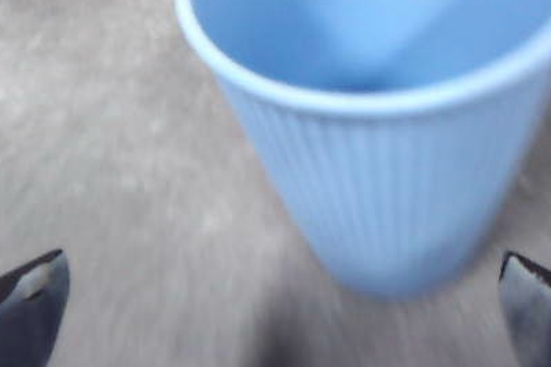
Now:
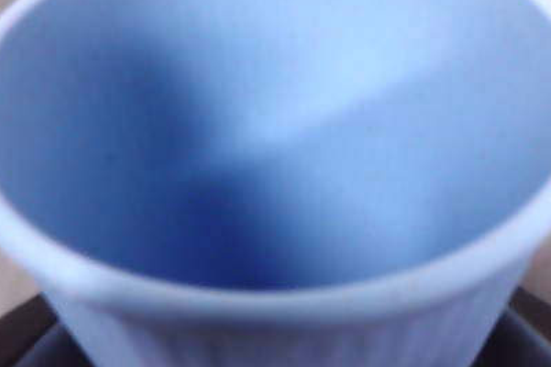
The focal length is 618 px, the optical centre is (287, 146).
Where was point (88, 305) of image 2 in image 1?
on the gripper
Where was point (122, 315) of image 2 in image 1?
on the gripper
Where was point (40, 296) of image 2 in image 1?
on the gripper
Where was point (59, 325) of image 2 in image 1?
on the gripper
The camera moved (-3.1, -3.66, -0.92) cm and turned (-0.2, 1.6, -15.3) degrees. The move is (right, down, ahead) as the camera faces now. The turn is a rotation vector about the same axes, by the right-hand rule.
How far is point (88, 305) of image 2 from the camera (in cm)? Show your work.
Match in image 1: it moves with the camera, so can't triangulate
Depth ~ 5.8 cm
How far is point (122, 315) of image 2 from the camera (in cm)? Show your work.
Match in image 1: it moves with the camera, so can't triangulate
Depth ~ 5.7 cm
